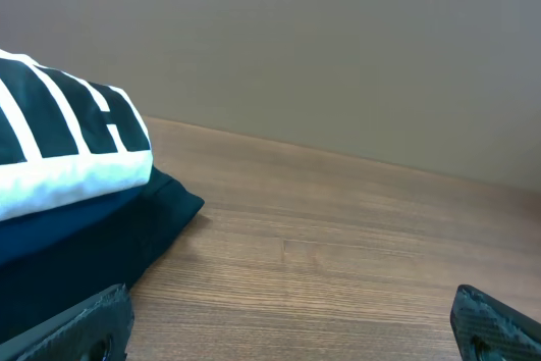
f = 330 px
Centering the tool tip on the dark garment located at (103, 258) calls for a sideways translation of 145 millimeters left.
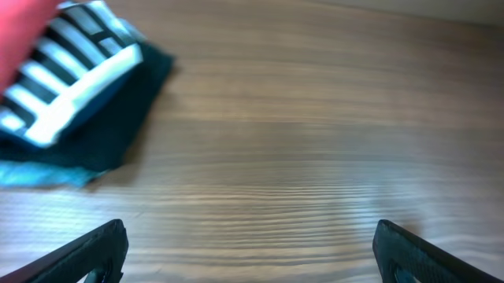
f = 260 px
Centering the tool tip on the dark garment located at (93, 146) calls for a sideways translation of 203 millimeters left.
